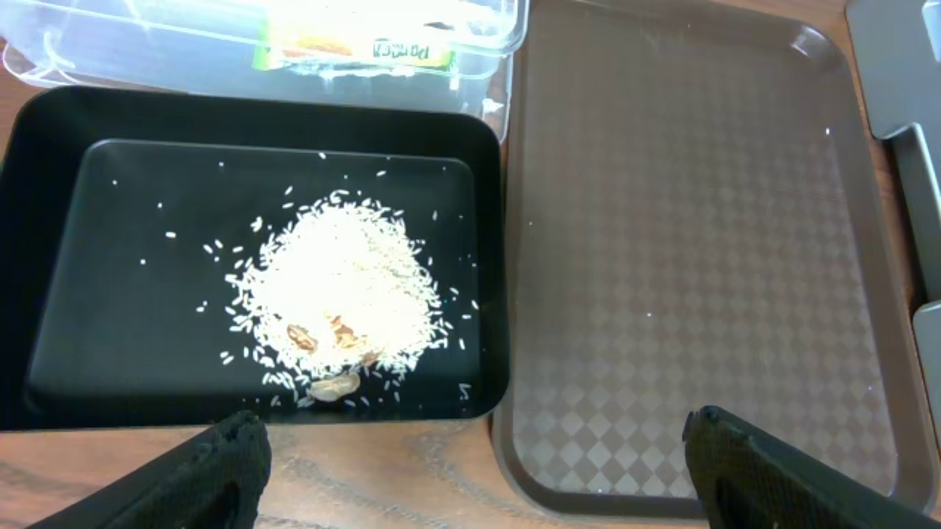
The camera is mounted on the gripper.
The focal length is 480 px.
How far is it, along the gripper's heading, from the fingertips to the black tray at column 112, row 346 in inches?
5.8
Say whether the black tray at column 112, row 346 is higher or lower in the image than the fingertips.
higher
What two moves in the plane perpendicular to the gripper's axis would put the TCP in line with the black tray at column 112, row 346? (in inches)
8.0 left, 3.4 down
